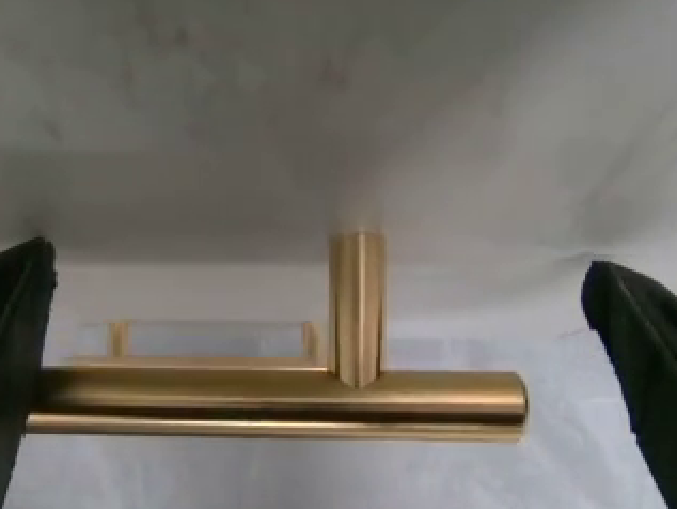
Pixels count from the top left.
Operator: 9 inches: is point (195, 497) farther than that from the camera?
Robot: yes
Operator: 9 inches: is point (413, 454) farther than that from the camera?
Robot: yes
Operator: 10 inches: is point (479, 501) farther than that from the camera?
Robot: yes
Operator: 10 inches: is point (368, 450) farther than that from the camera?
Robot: yes
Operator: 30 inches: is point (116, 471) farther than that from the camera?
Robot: no
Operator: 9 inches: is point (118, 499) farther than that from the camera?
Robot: yes
